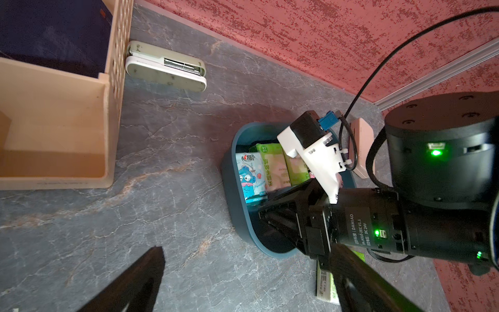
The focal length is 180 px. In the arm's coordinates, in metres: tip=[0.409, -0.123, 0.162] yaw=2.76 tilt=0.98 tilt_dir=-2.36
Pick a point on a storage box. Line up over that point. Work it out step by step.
Storage box: pixel (61, 108)
Where the gripper would land: (185, 243)
Error right in the picture: about -0.131 m
Error up in the picture: about 0.104 m
Picture right, in the arm's axes = (cos(yaw), sin(yaw)) = (cos(2.76), sin(2.76)) = (-0.928, 0.372)
Picture up, in the arm's axes = (-sin(yaw), cos(yaw)) = (-0.372, -0.928)
Move = error right * picture right + error up * picture up = -0.131 * (-0.928, 0.372) + 0.104 * (-0.372, -0.928) = (0.083, -0.145) m
Target = tip + move = (0.409, -0.123) + (0.083, -0.145) = (0.492, -0.268) m
Length of the move = sqrt(0.083^2 + (-0.145)^2) = 0.167 m
Lined up before the move (within 0.02 m)? 0.167 >= 0.02, so no
